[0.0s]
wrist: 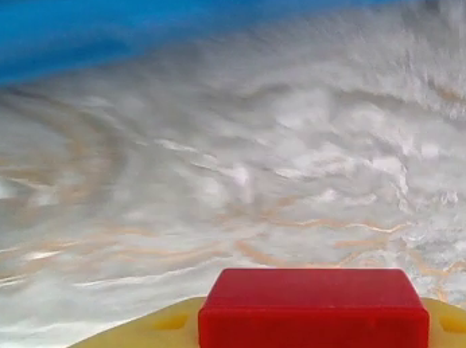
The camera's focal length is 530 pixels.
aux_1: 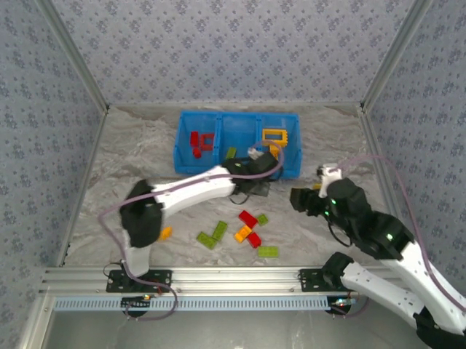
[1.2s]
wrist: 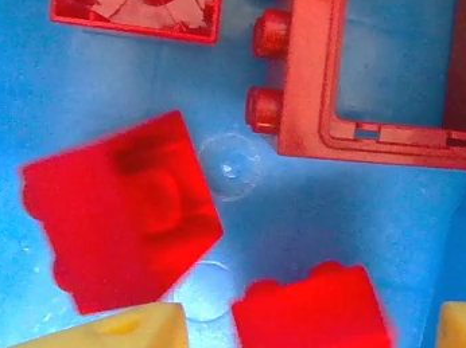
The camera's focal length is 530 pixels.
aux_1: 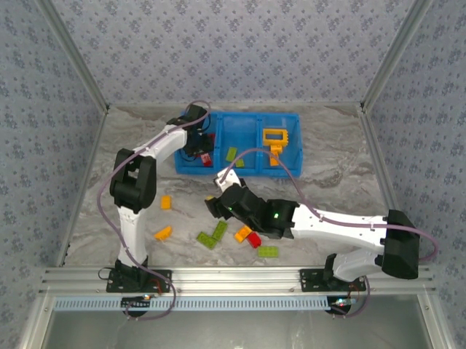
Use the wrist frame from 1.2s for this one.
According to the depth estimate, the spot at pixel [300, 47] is 10 centimetres from the camera.
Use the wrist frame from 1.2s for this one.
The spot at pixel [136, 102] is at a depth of 13 centimetres.
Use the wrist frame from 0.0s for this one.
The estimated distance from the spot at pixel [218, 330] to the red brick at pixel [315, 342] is 1 centimetre.
